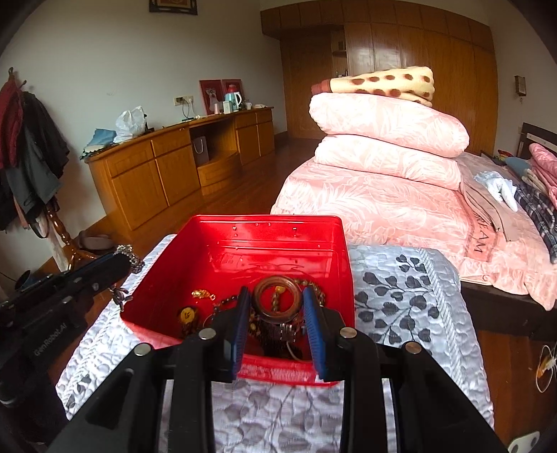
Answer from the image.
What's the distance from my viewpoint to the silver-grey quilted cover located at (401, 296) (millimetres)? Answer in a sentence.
It's 267 mm away.

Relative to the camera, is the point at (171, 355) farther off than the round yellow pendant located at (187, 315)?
no

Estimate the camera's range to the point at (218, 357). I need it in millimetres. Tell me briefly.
71 mm.

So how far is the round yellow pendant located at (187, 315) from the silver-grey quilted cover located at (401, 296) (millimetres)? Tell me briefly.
About 298 mm apart.

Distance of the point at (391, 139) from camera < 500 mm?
no

